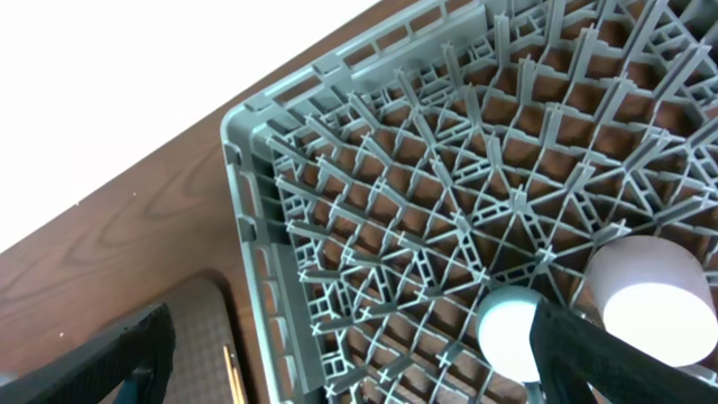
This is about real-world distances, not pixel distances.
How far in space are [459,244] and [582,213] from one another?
11.7 cm

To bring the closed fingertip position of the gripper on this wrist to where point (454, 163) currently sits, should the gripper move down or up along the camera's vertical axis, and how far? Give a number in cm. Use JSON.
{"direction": "up", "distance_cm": 7.5}

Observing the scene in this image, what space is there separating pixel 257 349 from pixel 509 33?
477mm

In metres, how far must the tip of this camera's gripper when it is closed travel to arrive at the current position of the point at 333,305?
0.34

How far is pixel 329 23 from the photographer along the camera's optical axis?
0.51 m

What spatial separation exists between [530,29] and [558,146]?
0.13 metres

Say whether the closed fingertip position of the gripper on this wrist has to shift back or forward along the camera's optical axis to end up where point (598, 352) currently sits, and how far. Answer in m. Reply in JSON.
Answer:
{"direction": "back", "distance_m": 0.026}

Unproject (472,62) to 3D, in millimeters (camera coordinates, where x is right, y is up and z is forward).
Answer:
(132, 155, 408)

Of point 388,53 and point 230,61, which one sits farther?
point 230,61

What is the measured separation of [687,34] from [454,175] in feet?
0.76

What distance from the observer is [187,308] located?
51.4cm

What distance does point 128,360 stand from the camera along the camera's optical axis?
0.07m

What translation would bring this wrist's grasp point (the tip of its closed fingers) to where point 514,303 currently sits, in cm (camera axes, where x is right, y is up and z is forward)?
(11.6, -4.1, 17.0)

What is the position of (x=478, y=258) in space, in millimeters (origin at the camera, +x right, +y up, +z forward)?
(124, -59, 368)

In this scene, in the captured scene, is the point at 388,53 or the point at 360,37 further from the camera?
the point at 388,53

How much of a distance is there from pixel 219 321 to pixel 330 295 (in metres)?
0.17

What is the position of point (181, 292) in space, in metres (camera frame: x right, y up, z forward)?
(-0.252, -0.133, 0.523)

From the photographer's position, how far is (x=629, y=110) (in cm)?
34.5

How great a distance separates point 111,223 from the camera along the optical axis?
62.4cm

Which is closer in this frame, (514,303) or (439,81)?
(514,303)

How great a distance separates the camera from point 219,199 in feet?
1.78

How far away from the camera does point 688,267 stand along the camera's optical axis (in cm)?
25.2

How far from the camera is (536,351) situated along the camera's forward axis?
3.43 inches

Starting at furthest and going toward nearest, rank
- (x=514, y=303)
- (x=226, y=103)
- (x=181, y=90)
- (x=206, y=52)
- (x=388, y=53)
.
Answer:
(x=226, y=103), (x=181, y=90), (x=206, y=52), (x=388, y=53), (x=514, y=303)

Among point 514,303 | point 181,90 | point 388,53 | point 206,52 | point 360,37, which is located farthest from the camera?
point 181,90

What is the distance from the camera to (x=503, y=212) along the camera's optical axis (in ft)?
1.21

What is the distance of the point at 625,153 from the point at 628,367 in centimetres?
35.4
